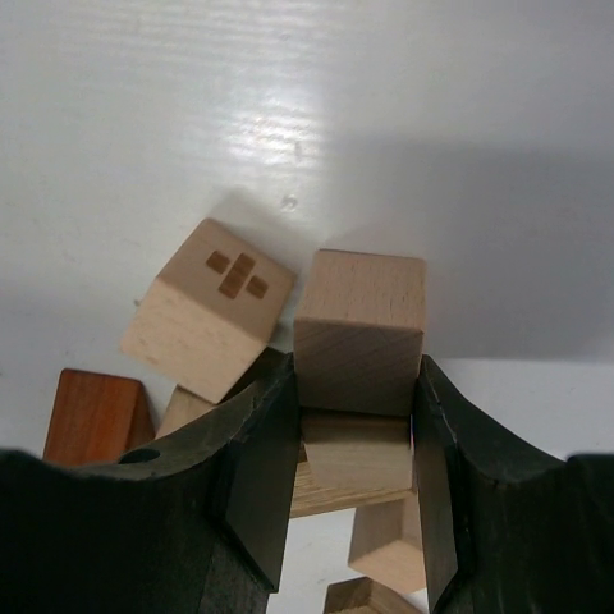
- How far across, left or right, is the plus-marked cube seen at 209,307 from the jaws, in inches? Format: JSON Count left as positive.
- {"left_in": 1.3}
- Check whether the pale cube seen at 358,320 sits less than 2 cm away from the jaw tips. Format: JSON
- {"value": false}
